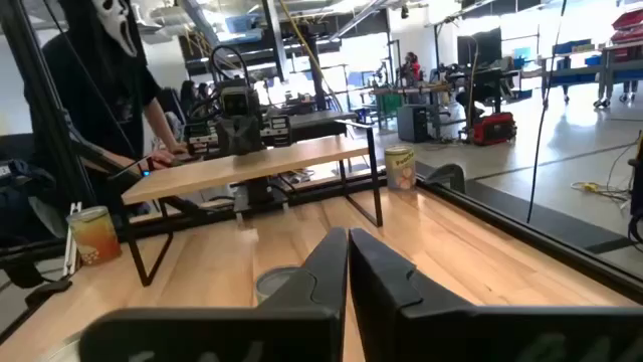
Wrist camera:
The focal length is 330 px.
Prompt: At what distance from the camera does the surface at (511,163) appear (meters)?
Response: 3.482 meters.

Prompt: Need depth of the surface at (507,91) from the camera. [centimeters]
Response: 443.9 centimeters.

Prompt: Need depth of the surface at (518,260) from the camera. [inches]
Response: 16.8 inches.

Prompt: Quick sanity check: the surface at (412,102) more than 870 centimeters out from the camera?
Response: Nope.

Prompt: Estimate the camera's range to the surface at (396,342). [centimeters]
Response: 6.1 centimeters.

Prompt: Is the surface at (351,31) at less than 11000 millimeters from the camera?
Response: Yep.

